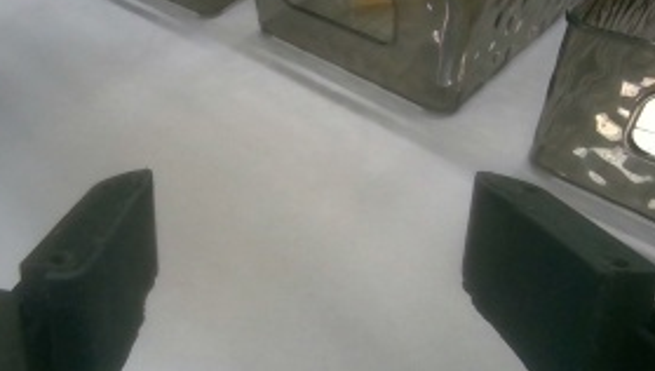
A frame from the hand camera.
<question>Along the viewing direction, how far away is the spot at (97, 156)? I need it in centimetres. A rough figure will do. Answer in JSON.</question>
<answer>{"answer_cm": 27}</answer>
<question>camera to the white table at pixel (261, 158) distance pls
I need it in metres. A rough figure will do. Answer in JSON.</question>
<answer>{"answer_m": 0.26}</answer>
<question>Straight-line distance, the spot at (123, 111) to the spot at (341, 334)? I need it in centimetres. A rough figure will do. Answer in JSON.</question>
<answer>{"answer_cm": 19}</answer>
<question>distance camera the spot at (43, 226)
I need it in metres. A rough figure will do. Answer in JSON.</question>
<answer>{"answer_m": 0.24}</answer>
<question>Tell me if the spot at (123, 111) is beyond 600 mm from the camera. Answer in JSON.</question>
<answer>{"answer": false}</answer>
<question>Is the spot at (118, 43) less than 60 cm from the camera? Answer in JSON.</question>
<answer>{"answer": true}</answer>
